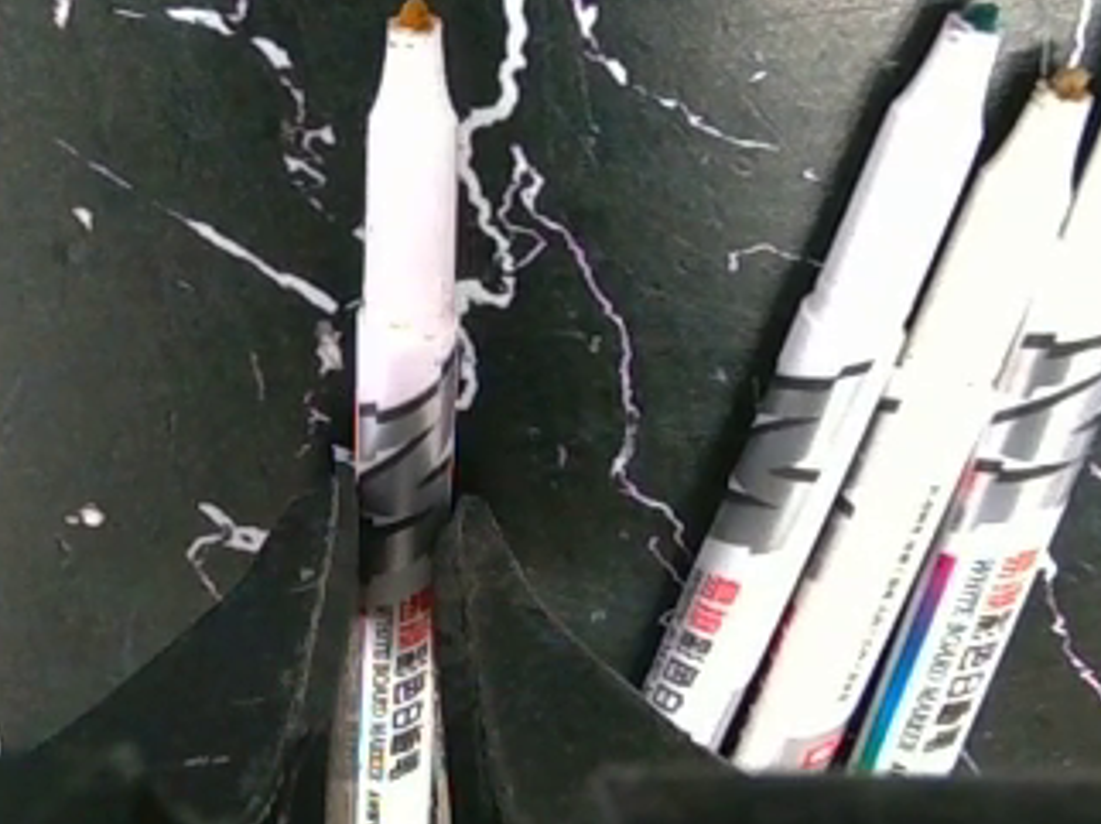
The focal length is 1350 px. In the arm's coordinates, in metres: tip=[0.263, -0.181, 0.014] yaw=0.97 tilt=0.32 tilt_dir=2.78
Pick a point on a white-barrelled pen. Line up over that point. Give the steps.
White-barrelled pen: at (408, 312)
Where the gripper would land: (401, 506)
Offset right in the image ≈ 0.002 m
Offset up in the image ≈ 0.028 m
Image right, in the arm's axes = (cos(yaw), sin(yaw)) = (cos(0.97), sin(0.97)) = (0.565, 0.825)
Image up, in the arm's axes = (-sin(yaw), cos(yaw)) = (-0.825, 0.565)
Move = offset right × image right + offset up × image up = 0.002 × (0.565, 0.825) + 0.028 × (-0.825, 0.565) = (-0.022, 0.017) m
Target = tip + move = (0.263, -0.181) + (-0.022, 0.017) = (0.241, -0.164) m
Distance to move = √((-0.022)² + 0.017²) = 0.028 m
Lined up to begin with (within 0.02 m)? 0.028 ≥ 0.02, so no
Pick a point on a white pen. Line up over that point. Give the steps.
White pen: at (839, 350)
Where the gripper would land: (401, 506)
Offset right in the image ≈ 0.042 m
Offset up in the image ≈ 0.029 m
Image right, in the arm's axes = (cos(yaw), sin(yaw)) = (cos(0.97), sin(0.97)) = (0.565, 0.825)
Image up, in the arm's axes = (-sin(yaw), cos(yaw)) = (-0.825, 0.565)
Move = offset right × image right + offset up × image up = 0.042 × (0.565, 0.825) + 0.029 × (-0.825, 0.565) = (0.000, 0.051) m
Target = tip + move = (0.263, -0.181) + (0.000, 0.051) = (0.263, -0.130) m
Distance to move = √(0.000² + 0.051²) = 0.051 m
Lined up to begin with (within 0.02 m)? 0.051 ≥ 0.02, so no
